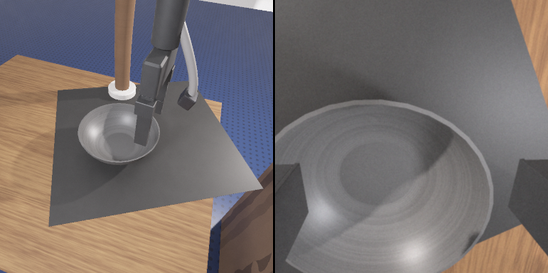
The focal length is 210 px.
At what distance from the camera does pixel <409, 132> appear?
approximately 19.1 cm

How do pixel <544, 23> and the bowl near <383, 190> compare, which is closer to the camera?
pixel <544, 23>

i need the depth for pixel <455, 82>
approximately 18.9 cm

Do you think pixel <401, 45> or pixel <541, 128> is closer to the camera?
pixel <401, 45>

Depth reading at pixel <443, 203>?
approximately 21.8 cm

Give me the depth of pixel <279, 2>.
approximately 14.7 cm

